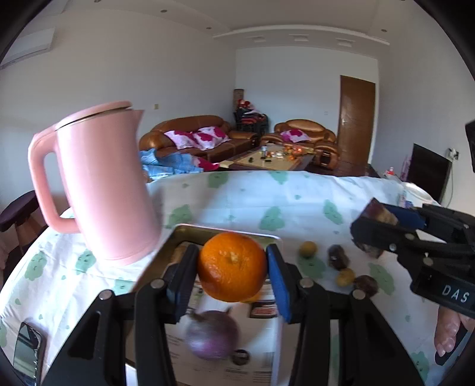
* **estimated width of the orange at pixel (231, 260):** 0.041 m
